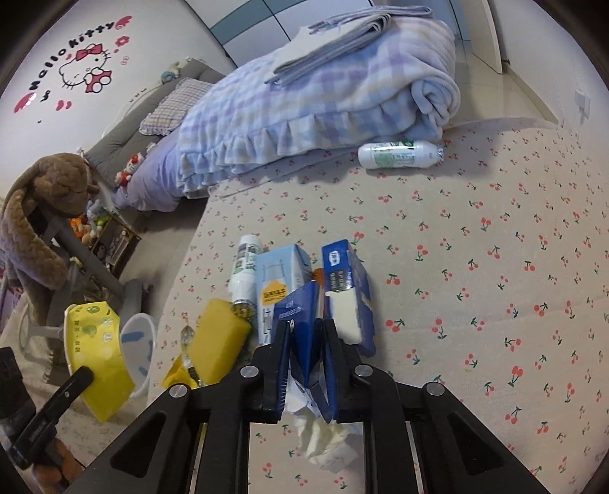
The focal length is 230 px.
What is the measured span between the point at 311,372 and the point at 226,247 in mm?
297

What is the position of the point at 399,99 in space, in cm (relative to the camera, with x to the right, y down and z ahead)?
(11.2, -20.2, 21.3)

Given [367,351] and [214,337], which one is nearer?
[367,351]

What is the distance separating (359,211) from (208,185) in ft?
1.326

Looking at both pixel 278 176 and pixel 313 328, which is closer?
pixel 313 328

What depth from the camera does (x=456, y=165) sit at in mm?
244

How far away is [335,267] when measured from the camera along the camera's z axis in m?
0.187

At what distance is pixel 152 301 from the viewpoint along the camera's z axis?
0.977 meters

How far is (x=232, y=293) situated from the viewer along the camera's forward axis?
9.14 inches

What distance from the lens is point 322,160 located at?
1.156 feet

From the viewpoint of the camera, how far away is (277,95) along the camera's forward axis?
11.50 inches

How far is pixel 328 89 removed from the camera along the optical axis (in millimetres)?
249

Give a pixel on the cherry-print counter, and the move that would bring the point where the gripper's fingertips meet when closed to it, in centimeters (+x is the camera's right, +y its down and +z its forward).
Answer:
(476,266), offset (16.3, -3.8, 5.5)

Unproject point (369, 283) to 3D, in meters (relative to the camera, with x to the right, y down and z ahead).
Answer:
(0.063, 0.016, 0.230)

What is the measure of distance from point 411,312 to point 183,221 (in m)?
1.328

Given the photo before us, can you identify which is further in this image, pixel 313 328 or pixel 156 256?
pixel 156 256

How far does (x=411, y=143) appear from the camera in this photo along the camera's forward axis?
0.244 m

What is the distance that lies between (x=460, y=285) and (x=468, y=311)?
26 mm
